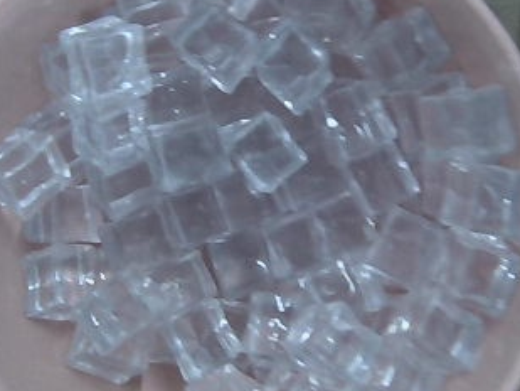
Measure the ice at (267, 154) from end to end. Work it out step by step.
Real span ≈ 2.4 cm
Edges: (248, 122), (283, 181)
Apparent span = √((283 − 248)² + (181 − 122)²) = 69 px
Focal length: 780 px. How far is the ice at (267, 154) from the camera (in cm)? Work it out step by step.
Depth = focal length × real span ÷ apparent span = 780 × 2.4 ÷ 69 = 27.1 cm
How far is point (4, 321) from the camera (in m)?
0.27
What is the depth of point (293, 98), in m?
0.27
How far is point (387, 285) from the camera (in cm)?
27.8
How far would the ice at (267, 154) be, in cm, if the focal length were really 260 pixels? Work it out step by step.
Depth = focal length × real span ÷ apparent span = 260 × 2.4 ÷ 69 = 9.0 cm
